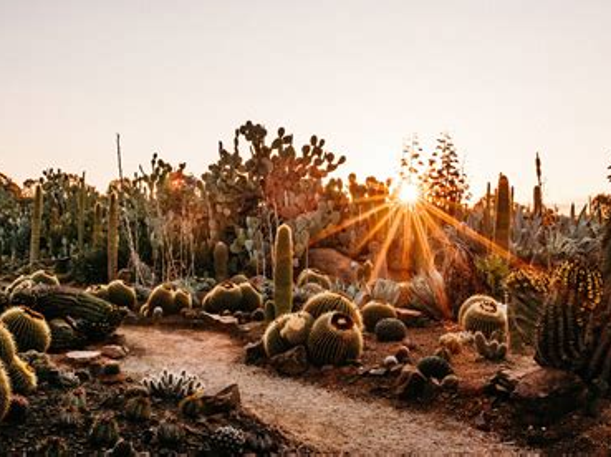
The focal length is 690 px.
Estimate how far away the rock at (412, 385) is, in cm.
559.4
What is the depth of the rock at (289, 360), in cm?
646.9
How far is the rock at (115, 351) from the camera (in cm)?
687.5
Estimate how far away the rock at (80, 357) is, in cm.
639.1
